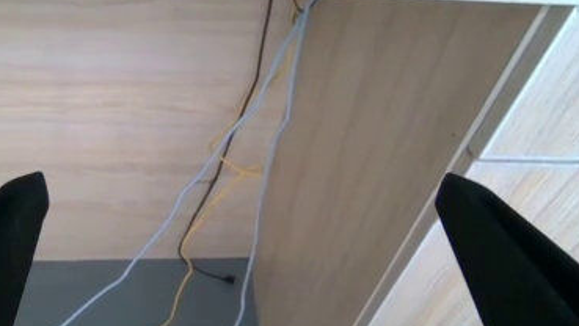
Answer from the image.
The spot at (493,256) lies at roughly 0.106 metres from the camera.
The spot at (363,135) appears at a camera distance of 0.640 metres.
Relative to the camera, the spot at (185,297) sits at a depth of 1.147 metres.
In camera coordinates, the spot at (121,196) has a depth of 1.055 metres.
